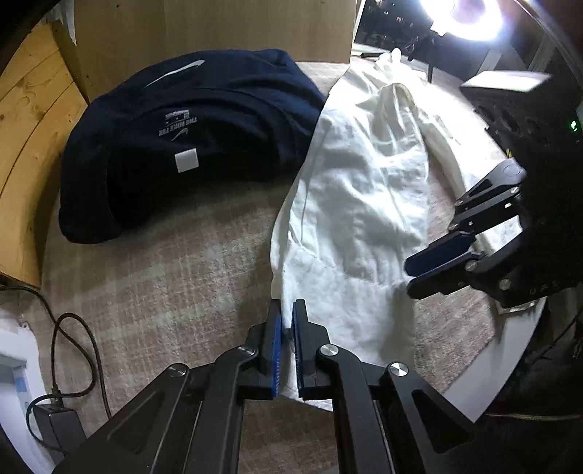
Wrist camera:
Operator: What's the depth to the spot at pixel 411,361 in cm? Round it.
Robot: 13 centimeters.
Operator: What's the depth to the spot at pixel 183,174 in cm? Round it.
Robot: 14 centimeters.
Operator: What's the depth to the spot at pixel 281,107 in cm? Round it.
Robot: 16 centimeters.
